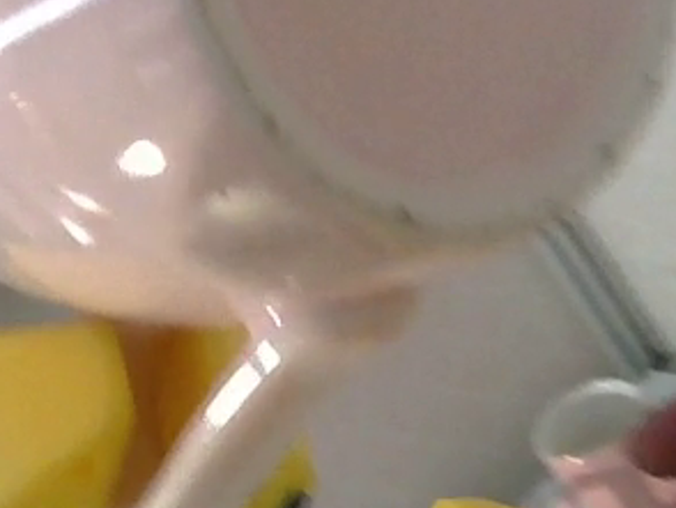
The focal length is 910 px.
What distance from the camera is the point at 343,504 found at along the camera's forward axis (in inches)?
33.07

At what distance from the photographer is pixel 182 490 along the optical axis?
0.117 meters

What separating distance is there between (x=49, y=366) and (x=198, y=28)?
0.081m

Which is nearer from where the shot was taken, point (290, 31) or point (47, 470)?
point (290, 31)

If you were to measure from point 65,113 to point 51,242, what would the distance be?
2.2cm

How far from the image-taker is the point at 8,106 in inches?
3.24

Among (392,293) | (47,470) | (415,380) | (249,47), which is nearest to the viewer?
(249,47)

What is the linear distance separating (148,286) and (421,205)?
0.107ft

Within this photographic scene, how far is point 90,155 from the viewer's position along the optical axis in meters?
0.076

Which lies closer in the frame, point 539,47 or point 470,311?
point 539,47

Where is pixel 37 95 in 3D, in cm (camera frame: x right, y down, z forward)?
(-2.7, -1.4, 7.7)

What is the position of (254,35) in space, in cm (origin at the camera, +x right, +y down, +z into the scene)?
(-0.6, -1.5, 6.2)

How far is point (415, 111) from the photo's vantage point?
2.74 inches

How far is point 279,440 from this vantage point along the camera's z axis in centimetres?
10.5

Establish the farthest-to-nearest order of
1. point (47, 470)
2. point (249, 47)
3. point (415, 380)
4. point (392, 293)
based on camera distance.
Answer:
point (415, 380) → point (47, 470) → point (392, 293) → point (249, 47)

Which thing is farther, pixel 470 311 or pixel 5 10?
pixel 470 311

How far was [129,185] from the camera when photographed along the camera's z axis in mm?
74

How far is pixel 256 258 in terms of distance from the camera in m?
0.075

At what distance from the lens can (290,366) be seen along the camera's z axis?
8.9 cm

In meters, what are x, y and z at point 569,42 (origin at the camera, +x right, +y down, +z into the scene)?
(0.018, -0.017, 0.075)

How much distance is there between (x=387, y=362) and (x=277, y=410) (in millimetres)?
770

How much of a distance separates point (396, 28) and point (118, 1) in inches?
0.82
